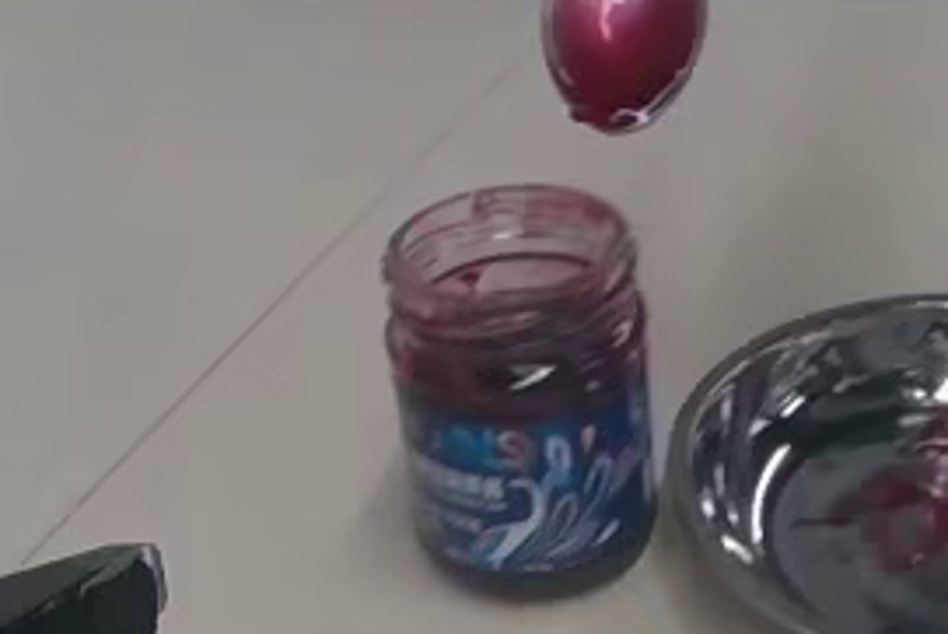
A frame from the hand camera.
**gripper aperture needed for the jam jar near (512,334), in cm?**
5.4 centimetres

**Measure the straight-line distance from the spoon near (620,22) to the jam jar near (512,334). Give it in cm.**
7.6 centimetres

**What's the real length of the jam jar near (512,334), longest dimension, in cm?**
9.1 centimetres

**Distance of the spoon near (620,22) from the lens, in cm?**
22.1 centimetres

